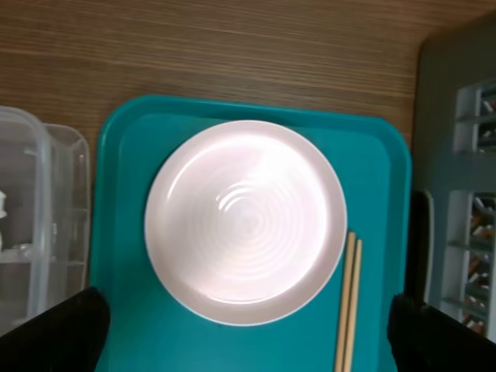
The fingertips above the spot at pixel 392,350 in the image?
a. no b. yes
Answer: b
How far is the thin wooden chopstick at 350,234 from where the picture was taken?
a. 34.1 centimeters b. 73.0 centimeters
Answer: a
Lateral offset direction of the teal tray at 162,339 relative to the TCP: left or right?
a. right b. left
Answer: b
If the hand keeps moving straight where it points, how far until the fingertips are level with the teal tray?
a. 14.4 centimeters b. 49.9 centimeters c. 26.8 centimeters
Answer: a
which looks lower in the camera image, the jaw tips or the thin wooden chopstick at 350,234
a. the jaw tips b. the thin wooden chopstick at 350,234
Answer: a
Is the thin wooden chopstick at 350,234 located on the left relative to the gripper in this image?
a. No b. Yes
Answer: a
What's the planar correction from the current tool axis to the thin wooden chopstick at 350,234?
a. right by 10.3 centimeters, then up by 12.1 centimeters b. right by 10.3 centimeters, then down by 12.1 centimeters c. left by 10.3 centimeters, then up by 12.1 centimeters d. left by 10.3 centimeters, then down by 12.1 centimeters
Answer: b
